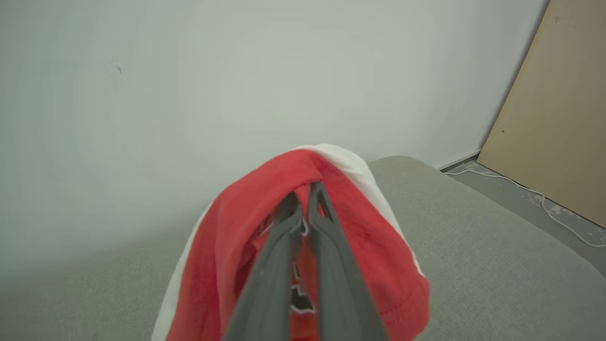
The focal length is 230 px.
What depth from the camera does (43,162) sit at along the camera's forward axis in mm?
353

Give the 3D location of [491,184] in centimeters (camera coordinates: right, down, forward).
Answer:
(94.6, 10.5, 112.5)

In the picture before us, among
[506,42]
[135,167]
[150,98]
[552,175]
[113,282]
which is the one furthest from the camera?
[552,175]

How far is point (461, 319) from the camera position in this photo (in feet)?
0.887

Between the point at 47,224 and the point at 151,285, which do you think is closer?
the point at 151,285

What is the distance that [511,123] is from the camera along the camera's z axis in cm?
114.9

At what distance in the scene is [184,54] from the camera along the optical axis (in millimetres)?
387

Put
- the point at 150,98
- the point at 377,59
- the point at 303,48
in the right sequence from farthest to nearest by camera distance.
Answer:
1. the point at 377,59
2. the point at 303,48
3. the point at 150,98

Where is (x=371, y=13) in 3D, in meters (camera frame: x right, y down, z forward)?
(0.162, -0.347, 0.527)

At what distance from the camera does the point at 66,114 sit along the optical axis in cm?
34.2

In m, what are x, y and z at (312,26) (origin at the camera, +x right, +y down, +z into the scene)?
(0.022, -0.283, 0.473)

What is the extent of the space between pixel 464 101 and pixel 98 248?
1.238 m

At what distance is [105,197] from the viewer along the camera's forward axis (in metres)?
0.424

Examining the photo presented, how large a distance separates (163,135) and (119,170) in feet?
0.329

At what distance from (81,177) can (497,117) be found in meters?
1.637

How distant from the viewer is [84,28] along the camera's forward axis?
0.311m

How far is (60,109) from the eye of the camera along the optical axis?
0.336 m

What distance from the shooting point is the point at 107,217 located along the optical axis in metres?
0.441

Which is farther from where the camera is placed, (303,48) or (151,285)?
(303,48)

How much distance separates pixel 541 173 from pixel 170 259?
1.595 m

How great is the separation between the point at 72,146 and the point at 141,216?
18.4 centimetres

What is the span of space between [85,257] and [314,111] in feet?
1.926

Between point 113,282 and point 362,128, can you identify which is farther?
point 362,128
